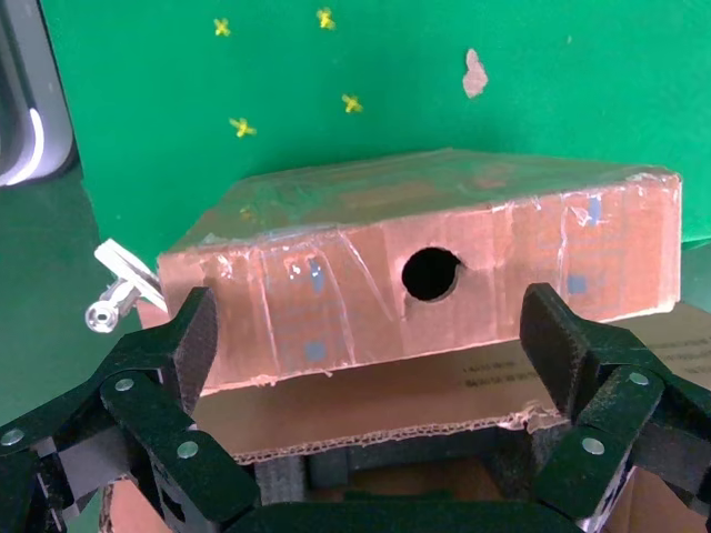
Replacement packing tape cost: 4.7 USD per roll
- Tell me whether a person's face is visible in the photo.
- No, there is no face visible in the photo.
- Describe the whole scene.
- A dark two-fingered gripper is positioned around a taped cardboard box with a round hole in its side. Behind it is a bright green surface with a few yellow cross-shaped marks, and more cardboard is visible below. A small metallic clip-like object sits at the left of the box, and part of a grey object shows in the upper left corner.
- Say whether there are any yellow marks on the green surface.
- Yes, there are.
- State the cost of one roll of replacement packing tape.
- 4.7 USD
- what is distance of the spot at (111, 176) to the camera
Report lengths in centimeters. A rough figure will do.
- 36 cm
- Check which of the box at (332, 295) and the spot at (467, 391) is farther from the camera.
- the spot at (467, 391)
